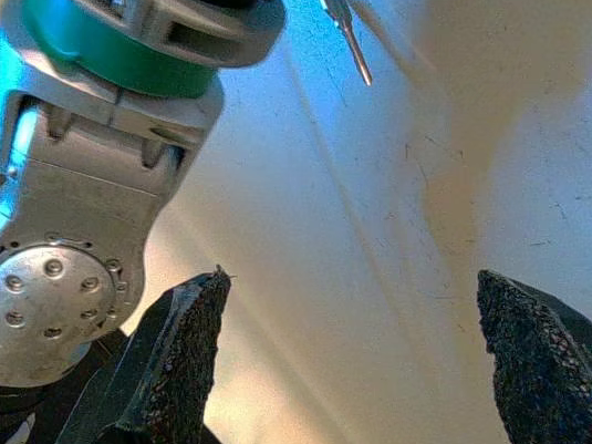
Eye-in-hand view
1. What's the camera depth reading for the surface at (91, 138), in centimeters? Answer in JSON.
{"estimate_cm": 12.0}
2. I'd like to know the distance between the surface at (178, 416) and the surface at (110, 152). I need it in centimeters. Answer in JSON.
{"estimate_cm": 7.5}
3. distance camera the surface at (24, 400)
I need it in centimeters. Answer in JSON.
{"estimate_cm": 17.9}
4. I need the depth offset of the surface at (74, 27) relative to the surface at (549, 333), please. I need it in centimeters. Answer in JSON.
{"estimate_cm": 2.0}
